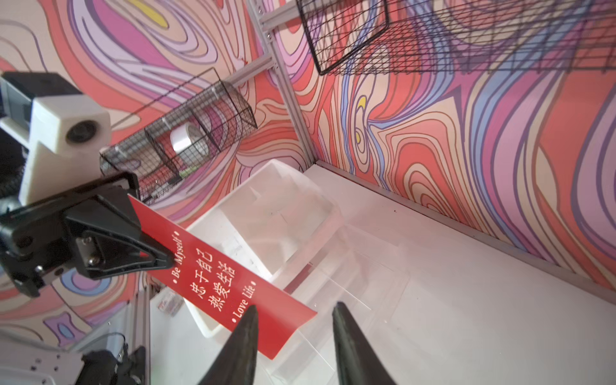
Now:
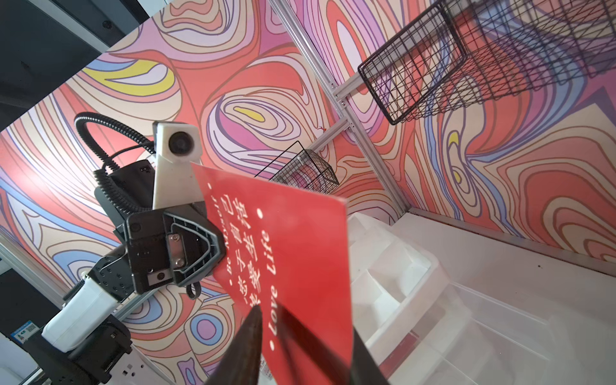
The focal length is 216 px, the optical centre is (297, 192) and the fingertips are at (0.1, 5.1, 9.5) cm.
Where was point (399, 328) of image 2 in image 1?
[301, 261]
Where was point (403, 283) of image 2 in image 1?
[306, 224]
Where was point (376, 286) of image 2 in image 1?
[285, 227]
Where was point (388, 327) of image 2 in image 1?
[292, 261]
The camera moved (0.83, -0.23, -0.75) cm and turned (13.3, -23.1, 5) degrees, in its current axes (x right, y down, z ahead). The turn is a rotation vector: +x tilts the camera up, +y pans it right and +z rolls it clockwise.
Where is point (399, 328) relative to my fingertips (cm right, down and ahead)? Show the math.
Same point in image 1: (301, 261)
Lens distortion: small, but non-square pixels can throw off triangulation
Depth ≈ 25.0 cm
Right of the camera ≈ 11.9 cm
Down from the camera ≈ 14.8 cm
Offset = (right, down, depth) − fingertips = (11.9, 14.8, 25.0) − (0.1, 5.1, 9.5) = (11.8, 9.7, 15.5) cm
Between the fingers? no
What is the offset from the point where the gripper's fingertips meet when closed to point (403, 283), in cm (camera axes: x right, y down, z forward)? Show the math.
Same point in image 1: (306, 224)
Lens distortion: small
Corrected for the turn = (306, 224) rotated by (-13.3, 23.1, -5) degrees = (410, 280)
Disparity in x = 410 − 403 = 7 px, too small to triangulate
Depth ≈ 28.9 cm
Right of the camera ≈ 14.2 cm
Down from the camera ≈ 11.5 cm
Offset = (right, down, depth) − fingertips = (14.2, 11.5, 28.9) − (0.1, 5.1, 9.5) = (14.1, 6.4, 19.4) cm
Between the fingers? no
